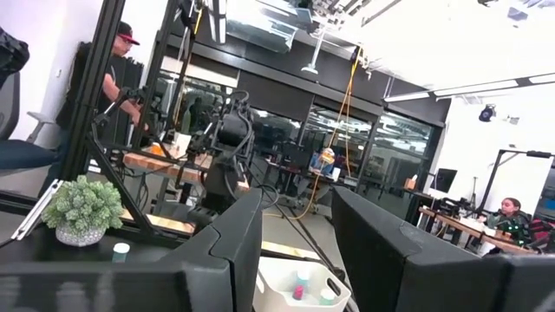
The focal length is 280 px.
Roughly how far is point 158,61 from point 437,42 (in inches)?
135.49

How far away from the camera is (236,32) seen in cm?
459.5

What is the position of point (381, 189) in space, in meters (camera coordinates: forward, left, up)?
(5.101, -1.921, -0.646)

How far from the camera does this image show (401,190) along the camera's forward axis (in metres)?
5.092

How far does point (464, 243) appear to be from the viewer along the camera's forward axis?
11.342 ft

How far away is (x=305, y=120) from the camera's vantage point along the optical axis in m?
4.898

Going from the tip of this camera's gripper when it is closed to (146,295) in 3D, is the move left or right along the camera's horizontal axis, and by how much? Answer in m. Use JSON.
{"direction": "left", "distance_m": 0.027}

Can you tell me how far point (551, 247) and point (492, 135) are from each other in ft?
6.327

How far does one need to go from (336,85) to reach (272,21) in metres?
1.608

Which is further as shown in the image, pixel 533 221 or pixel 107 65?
pixel 533 221

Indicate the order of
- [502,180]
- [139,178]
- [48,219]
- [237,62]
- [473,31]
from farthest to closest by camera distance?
[237,62] → [502,180] → [473,31] → [139,178] → [48,219]

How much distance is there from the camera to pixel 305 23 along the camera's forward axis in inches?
148.58

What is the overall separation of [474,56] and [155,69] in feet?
12.529

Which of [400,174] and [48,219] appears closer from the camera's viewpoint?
[48,219]

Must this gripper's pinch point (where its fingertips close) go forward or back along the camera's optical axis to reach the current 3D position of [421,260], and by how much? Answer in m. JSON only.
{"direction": "back", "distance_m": 0.053}

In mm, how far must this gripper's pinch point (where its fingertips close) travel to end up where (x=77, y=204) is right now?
639

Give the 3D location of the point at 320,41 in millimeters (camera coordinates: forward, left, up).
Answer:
(4627, -728, 1859)

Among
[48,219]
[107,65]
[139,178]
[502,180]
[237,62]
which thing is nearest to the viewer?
[48,219]

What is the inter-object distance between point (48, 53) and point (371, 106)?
14.872 feet

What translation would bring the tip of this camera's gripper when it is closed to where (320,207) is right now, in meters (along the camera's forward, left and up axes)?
(4.984, -0.787, -0.953)

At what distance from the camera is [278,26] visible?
13.591ft

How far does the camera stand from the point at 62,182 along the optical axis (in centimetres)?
66.0

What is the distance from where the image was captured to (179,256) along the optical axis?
0.196 feet

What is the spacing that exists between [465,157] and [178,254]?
533.2 centimetres

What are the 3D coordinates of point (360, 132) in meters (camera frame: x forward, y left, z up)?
(5.010, -1.496, 0.386)

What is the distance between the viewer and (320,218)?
5.041 m

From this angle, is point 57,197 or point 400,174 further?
point 400,174
